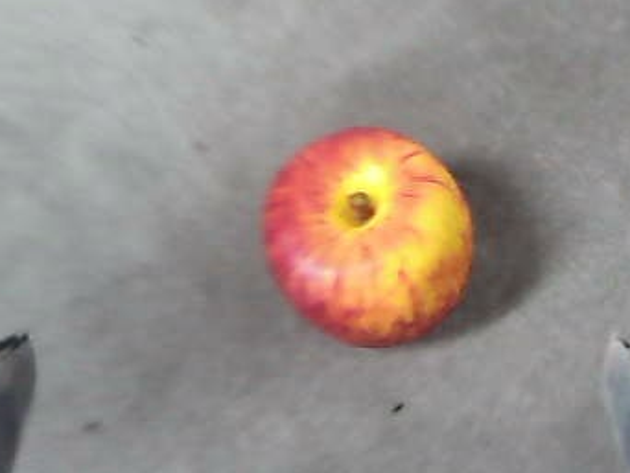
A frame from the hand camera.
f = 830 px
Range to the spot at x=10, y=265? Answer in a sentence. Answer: I'd estimate 14.6 inches.
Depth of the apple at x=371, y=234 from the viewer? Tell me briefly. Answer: Around 10.1 inches.
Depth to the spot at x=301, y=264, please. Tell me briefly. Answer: Around 10.4 inches.
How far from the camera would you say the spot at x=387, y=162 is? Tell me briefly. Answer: Around 10.4 inches.
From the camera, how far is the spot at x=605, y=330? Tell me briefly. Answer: 11.3 inches, roughly.
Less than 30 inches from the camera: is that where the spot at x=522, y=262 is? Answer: yes
